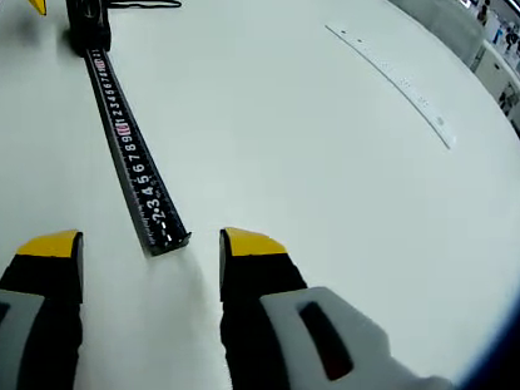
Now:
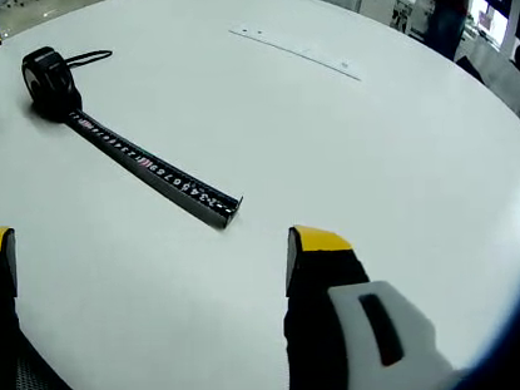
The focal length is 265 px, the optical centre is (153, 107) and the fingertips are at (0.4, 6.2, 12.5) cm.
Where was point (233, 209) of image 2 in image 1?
[176, 239]
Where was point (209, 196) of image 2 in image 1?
[160, 206]
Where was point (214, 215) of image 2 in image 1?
[147, 235]
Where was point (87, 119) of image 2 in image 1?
[104, 61]
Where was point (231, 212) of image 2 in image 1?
[171, 242]
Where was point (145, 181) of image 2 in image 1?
[112, 150]
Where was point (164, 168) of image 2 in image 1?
[137, 145]
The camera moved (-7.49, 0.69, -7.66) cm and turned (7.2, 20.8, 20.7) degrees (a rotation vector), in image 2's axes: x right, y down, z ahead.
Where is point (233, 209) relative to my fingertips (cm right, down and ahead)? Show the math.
Match in image 1: (176, 239)
Lens distortion: significant, but it mostly cancels in the depth
With the camera's turn undone = (176, 239) rotated by (-7.2, -20.8, -20.7) degrees = (134, 283)
Disparity in x = 134 − 233 = -99 px
Pixels from centre = 134 − 153 = -19 px
Depth = (focal length × move right − pixels from centre × move ahead) ÷ disparity = (265 × (-7.49) − (-19) × (-7.66)) ÷ (-99) = (-1984.85 − 145.54) ÷ (-99) = -2130.39 ÷ (-99) = 21.5 cm
Right of the camera ≈ 7.1 cm
Down from the camera ≈ 9.0 cm
Offset = (right, down, depth) − fingertips = (7.1, 9.0, 21.5) − (0.4, 6.2, 12.5) = (6.7, 2.8, 9.0) cm
Would closing now pinch that exact spot? no
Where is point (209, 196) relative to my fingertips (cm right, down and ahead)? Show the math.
Match in image 1: (160, 206)
Lens distortion: small
With the camera's turn undone = (160, 206) rotated by (-7.2, -20.8, -20.7) degrees = (106, 258)
Disparity in x = 106 − 209 = -103 px
Pixels from centre = 106 − 153 = -47 px
Depth = (focal length × move right − pixels from centre × move ahead) ÷ disparity = (265 × (-7.49) − (-47) × (-7.66)) ÷ (-103) = (-1984.85 − 360.02) ÷ (-103) = -2344.87 ÷ (-103) = 22.8 cm
Right of the camera ≈ 5.1 cm
Down from the camera ≈ 8.1 cm
Offset = (right, down, depth) − fingertips = (5.1, 8.1, 22.8) − (0.4, 6.2, 12.5) = (4.7, 1.9, 10.3) cm
Would closing now pinch that exact spot? no
